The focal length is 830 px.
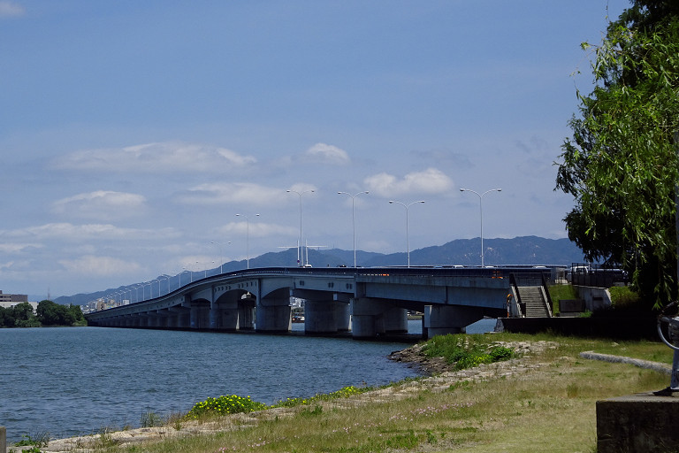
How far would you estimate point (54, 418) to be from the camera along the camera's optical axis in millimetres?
36312

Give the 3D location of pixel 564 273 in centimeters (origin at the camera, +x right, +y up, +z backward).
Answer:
(1968, -414, -7288)

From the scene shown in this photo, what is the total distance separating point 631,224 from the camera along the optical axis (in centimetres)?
1772

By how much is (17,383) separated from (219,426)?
38.2 m

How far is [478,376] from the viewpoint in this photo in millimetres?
34469

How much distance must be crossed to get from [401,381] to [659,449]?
25.7 meters

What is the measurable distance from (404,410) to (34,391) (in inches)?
1350

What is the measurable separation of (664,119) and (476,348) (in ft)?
121

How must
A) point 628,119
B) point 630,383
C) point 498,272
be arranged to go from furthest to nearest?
point 498,272 → point 630,383 → point 628,119

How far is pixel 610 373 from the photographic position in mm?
29391

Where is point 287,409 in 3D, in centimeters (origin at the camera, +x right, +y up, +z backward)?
(-165, -582, -2658)

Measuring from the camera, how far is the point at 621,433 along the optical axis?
1330 centimetres

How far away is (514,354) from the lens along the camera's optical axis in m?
45.1

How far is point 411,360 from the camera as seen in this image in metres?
63.0

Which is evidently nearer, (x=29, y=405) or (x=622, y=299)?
(x=29, y=405)

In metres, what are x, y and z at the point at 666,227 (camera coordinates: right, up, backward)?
(7.46, -0.03, -19.02)

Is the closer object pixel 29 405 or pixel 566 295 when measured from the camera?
pixel 29 405

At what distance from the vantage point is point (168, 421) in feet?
88.4

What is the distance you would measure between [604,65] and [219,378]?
4175cm

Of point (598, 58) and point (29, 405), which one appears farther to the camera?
point (29, 405)

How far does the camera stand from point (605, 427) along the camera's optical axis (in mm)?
13453

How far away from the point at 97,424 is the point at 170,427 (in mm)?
11229

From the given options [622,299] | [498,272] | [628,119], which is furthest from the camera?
[498,272]
